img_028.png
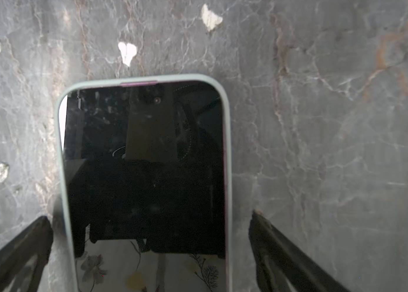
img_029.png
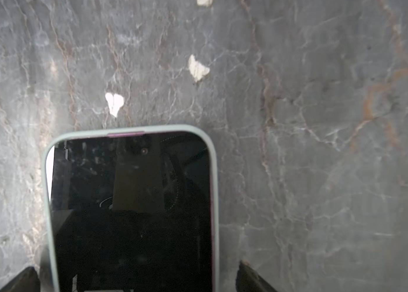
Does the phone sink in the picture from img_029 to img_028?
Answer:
no
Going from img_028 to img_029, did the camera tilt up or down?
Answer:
up
